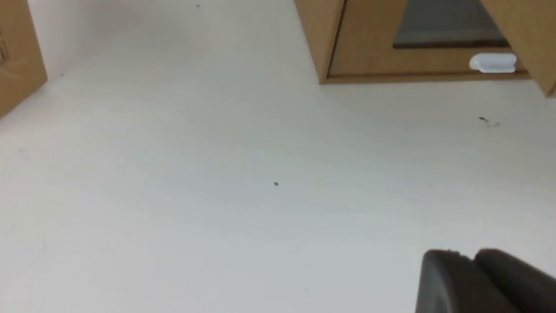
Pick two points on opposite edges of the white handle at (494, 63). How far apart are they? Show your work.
Physical size ≈ 3.3 cm
Endpoints: (470, 63), (515, 63)
Size in the image = 515 − 470 = 45 px
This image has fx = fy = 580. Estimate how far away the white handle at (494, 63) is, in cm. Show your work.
Depth = focal length × physical size ÷ size in the image = 580 × 3.3 ÷ 45 = 42.5 cm
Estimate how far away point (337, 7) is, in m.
0.405
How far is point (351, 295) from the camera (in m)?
0.326
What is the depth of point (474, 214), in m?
0.367
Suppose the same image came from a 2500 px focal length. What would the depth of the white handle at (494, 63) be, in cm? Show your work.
Depth = focal length × physical size ÷ size in the image = 2500 × 3.3 ÷ 45 = 183.3 cm
